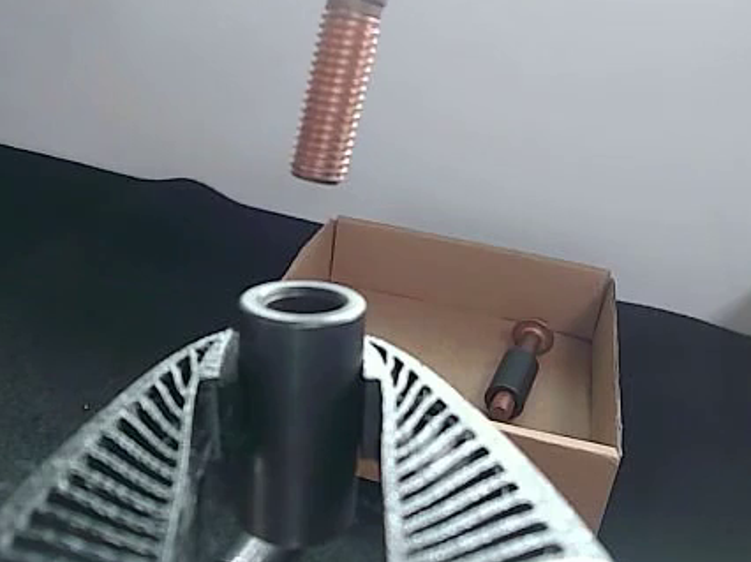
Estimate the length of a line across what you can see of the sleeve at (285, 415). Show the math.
Real size ≈ 1.7 cm
Edge pixels: (242, 415), (360, 415)
Size in the image = 360 − 242 = 118 px
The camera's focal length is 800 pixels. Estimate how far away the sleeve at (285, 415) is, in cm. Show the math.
Depth = focal length × real size ÷ size in the image = 800 × 1.7 ÷ 118 = 11.5 cm
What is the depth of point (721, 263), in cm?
44.3
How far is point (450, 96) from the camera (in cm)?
46.5
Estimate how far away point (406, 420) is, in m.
0.109
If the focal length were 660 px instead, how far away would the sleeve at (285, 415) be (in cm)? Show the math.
Depth = focal length × real size ÷ size in the image = 660 × 1.7 ÷ 118 = 9.5 cm
